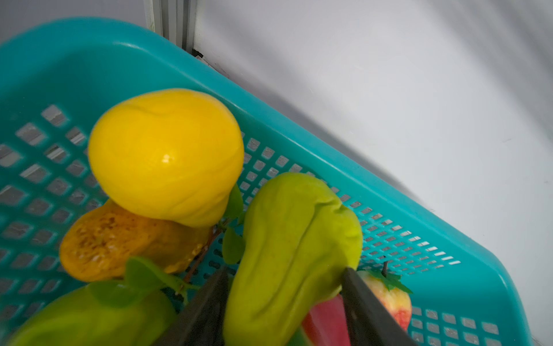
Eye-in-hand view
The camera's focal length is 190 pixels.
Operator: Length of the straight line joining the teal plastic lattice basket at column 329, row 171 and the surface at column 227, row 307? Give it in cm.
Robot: 8.6
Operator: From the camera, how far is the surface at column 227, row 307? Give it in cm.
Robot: 7.6
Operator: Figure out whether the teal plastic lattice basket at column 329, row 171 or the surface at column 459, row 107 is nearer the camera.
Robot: teal plastic lattice basket at column 329, row 171
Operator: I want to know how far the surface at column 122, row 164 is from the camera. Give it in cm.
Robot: 6.9
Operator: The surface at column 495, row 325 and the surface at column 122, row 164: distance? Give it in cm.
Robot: 27.8
